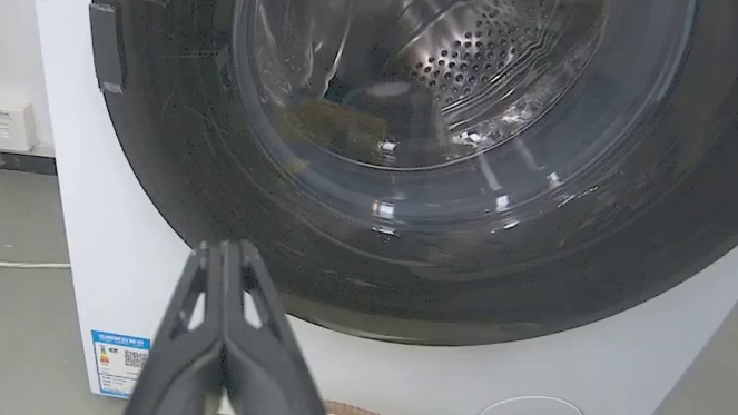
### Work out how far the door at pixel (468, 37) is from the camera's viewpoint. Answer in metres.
approx. 0.448 m

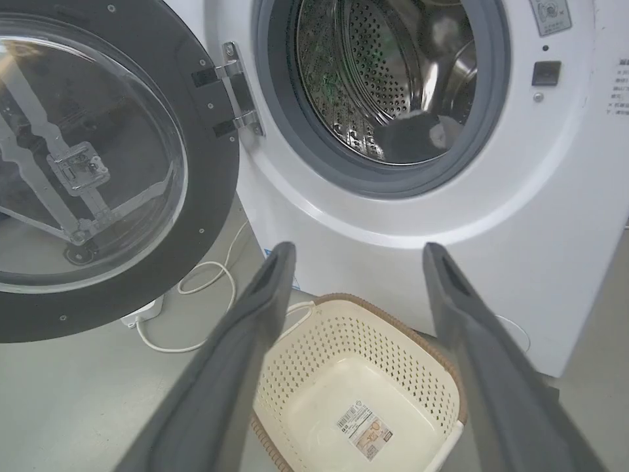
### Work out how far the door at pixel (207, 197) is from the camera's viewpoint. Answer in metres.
approx. 0.513 m

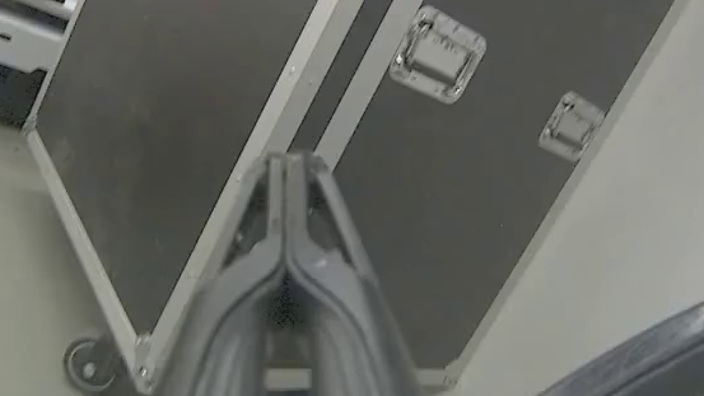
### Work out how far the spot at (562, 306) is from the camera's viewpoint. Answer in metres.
approx. 1.243 m

